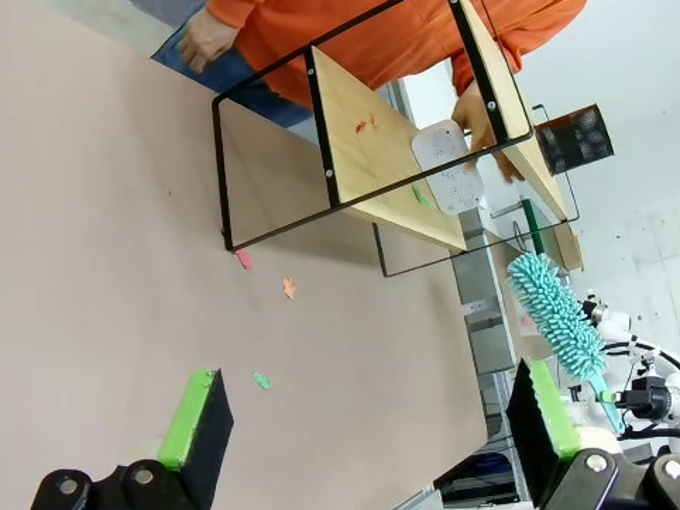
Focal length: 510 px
<question>Guess how far the point at (114, 334) is from the lens. (Unit: centimetres) Round it. Number only.</question>
<answer>40</answer>
<question>How far does the point at (74, 171) lie from the point of view of this shot in centimetres? Round it. Number only.</question>
<answer>41</answer>
<question>Roughly how far is the point at (122, 357) from the point at (174, 216) in the actual scene in centimetres? Round it. Number only.</question>
<answer>17</answer>
<question>does the point at (629, 27) sit closer to the lens than the point at (122, 357) does
Answer yes or no.</question>
<answer>no</answer>
<question>What distance separates the point at (656, 27) from the camera in centimetres? Round it. Number only.</question>
<answer>201</answer>
<question>The point at (157, 93) is how far from the camera in centimetres? Round it. Number only.</question>
<answer>53</answer>
<question>Please estimate how far the point at (74, 171) lies from the point at (114, 334). (Unit: centimetres) Round it. Number only.</question>
<answer>15</answer>
<question>From the camera's point of view, is the point at (174, 216) more than 20 cm away? Answer yes or no.</question>
<answer>yes</answer>
